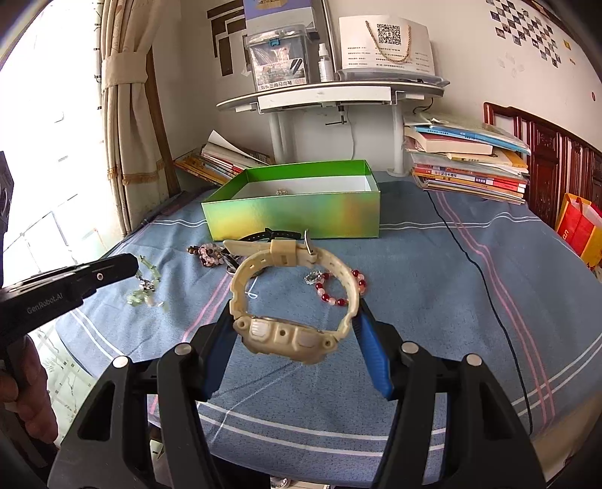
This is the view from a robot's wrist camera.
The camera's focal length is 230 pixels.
To grasp the cream watch @ 304,343, what opening width is needed?
Answer:
approximately 62mm
between the cream watch @ 304,343 and the white shelf stand @ 333,94 which is further from camera
Answer:
the white shelf stand
